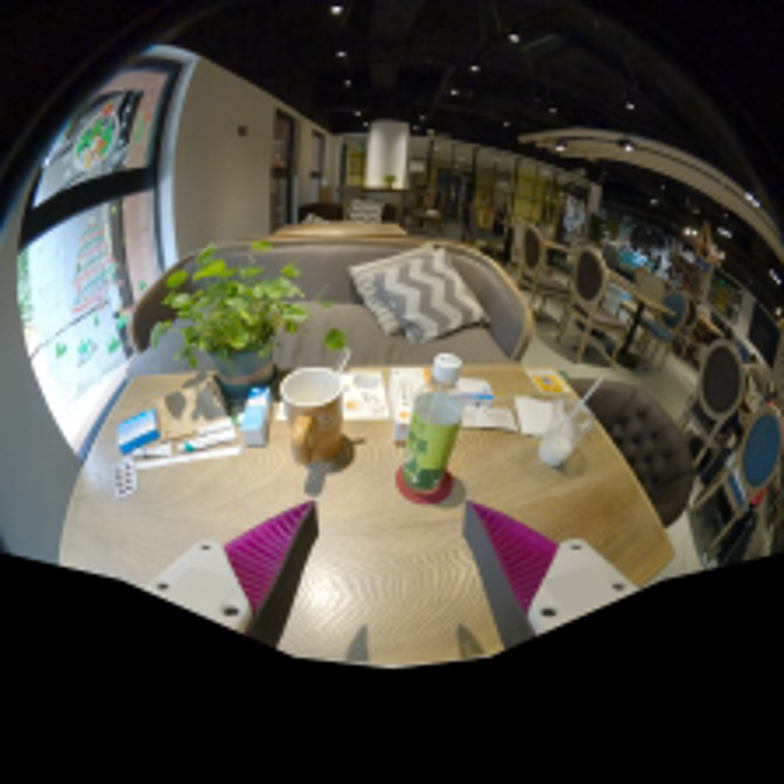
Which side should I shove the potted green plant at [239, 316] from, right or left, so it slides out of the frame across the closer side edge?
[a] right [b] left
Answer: [a] right
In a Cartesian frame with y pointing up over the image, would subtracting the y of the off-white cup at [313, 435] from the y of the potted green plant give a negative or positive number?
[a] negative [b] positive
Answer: [b] positive
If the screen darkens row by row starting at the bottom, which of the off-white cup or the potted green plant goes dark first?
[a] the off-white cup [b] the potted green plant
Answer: [a] the off-white cup
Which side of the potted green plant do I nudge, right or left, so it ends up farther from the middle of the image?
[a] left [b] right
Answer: [b] right
